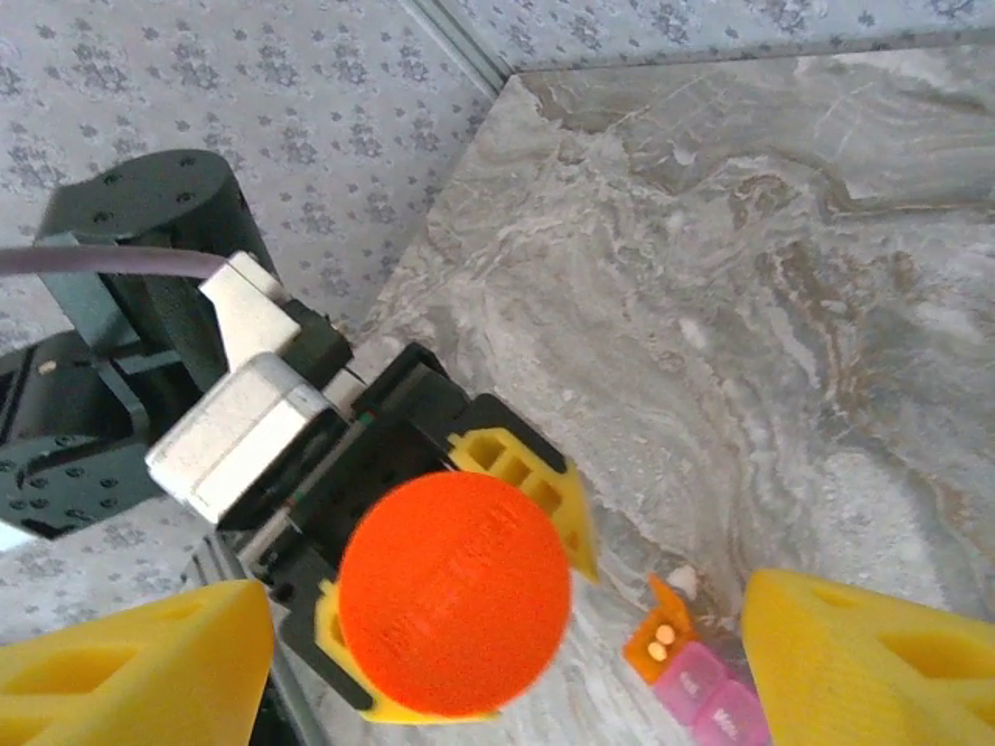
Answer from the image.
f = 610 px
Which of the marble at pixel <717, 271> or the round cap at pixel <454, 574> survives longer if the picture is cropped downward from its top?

the round cap

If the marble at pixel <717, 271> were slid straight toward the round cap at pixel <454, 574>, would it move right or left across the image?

left

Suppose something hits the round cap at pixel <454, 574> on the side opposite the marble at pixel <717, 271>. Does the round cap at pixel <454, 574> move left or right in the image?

right

